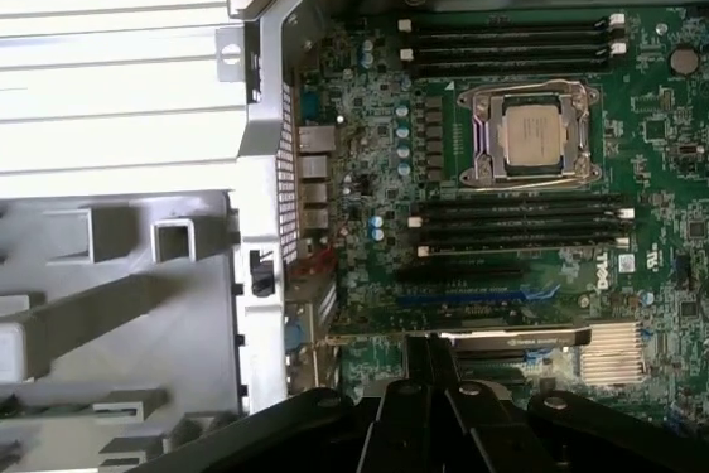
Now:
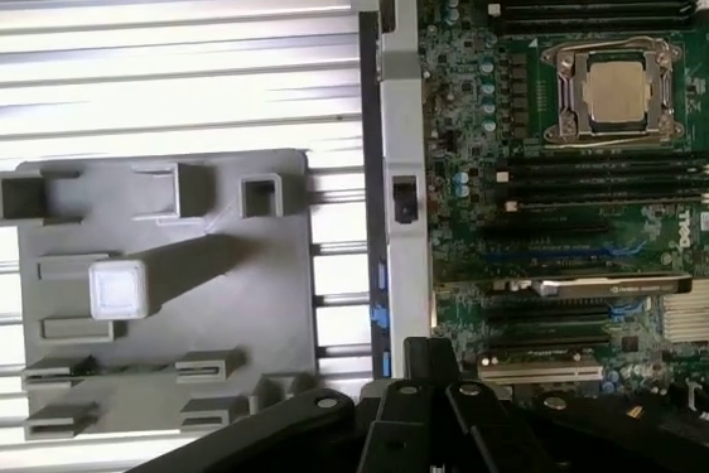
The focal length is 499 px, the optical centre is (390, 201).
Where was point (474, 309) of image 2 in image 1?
[392, 351]
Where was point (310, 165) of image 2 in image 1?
[232, 206]
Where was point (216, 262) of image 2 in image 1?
[133, 305]
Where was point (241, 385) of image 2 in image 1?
[161, 425]
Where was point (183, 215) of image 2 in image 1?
[99, 260]
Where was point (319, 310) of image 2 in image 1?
[241, 349]
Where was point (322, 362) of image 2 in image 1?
[245, 401]
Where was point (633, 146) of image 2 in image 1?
[550, 189]
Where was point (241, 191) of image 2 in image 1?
[154, 236]
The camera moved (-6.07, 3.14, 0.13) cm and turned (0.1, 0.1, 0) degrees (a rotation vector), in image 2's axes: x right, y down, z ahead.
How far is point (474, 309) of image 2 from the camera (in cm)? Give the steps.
Match in image 1: (392, 351)
Lens distortion: small
Corrected for the turn = (392, 351) rotated by (-0.1, -0.1, 0) degrees = (391, 352)
Parallax in x = 391 − 474 = -83 px
Pixels from centre = 391 − 390 = 1 px
Depth = (focal length × move right − pixels from centre × move ahead) / parallax = (499 × (-6.07) − 1 × 0.13) / (-83) = (-3028.93 − 0.13) / (-83) = -3029.06 / (-83) = 36.5 cm
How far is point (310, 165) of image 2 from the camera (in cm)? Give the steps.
Match in image 1: (232, 206)
Lens distortion: small
Corrected for the turn = (232, 206) rotated by (-0.1, -0.1, 0) degrees = (231, 207)
Parallax in x = 231 − 310 = -79 px
Pixels from centre = 231 − 390 = -159 px
Depth = (focal length × move right − pixels from centre × move ahead) / parallax = (499 × (-6.07) − (-159) × 0.13) / (-79) = (-3028.93 − (-20.67)) / (-79) = -3008.26 / (-79) = 38.1 cm
